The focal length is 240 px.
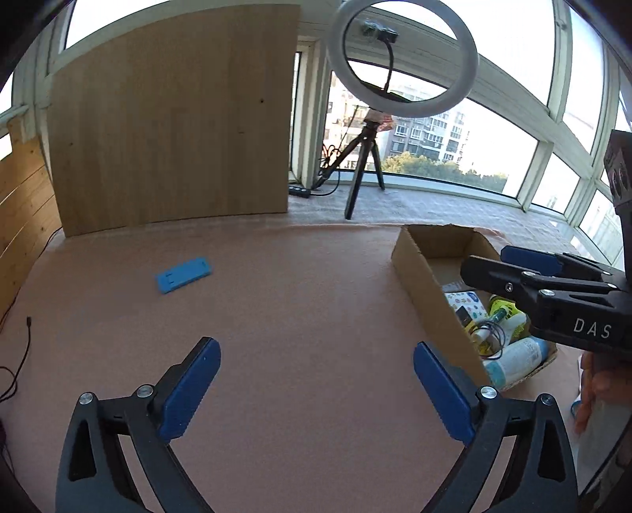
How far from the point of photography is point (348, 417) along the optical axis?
7.82 inches

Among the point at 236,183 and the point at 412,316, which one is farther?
the point at 236,183

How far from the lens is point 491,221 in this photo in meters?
0.559

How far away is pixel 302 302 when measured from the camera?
0.296 meters

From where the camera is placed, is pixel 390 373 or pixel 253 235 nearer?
pixel 390 373

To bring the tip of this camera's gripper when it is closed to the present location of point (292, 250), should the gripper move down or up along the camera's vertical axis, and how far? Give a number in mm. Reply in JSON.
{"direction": "up", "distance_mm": 62}

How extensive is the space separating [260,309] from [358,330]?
0.117 m

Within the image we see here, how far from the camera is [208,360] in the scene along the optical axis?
0.094 meters

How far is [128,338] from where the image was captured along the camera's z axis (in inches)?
8.70

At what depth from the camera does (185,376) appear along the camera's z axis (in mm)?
74

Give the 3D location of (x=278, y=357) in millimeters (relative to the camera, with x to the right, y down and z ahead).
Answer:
(-40, 93, 240)

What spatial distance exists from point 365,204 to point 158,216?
0.428 meters

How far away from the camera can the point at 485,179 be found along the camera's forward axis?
658 millimetres

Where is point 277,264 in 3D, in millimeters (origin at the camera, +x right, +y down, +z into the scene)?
(-57, -5, 340)

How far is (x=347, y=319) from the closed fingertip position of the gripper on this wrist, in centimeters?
16.0

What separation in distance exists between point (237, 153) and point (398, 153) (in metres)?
0.420

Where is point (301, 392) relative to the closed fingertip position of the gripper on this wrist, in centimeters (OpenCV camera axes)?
(-1.5, 8.6, 8.5)

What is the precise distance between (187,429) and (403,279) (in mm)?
325

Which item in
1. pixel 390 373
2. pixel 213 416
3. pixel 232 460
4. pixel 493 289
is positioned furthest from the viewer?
pixel 390 373

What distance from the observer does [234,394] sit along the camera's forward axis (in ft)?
0.669

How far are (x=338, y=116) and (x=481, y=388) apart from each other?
1.754 ft

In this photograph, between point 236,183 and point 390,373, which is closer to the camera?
point 390,373

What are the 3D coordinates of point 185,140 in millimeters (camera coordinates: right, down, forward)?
(-226, -219, 329)

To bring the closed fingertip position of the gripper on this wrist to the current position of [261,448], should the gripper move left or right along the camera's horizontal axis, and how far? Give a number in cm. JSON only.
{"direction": "left", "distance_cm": 4.9}

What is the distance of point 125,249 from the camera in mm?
330

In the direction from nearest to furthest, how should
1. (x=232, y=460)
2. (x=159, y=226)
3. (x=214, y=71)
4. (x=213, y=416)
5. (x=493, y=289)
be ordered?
(x=493, y=289)
(x=232, y=460)
(x=213, y=416)
(x=214, y=71)
(x=159, y=226)

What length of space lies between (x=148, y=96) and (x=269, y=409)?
50.0 centimetres
